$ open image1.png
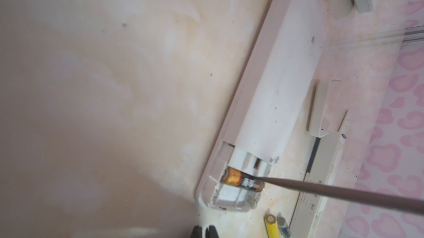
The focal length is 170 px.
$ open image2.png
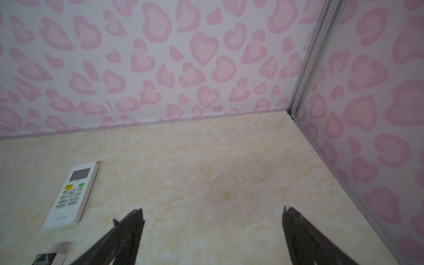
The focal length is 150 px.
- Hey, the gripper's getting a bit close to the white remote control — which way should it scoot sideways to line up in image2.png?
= left
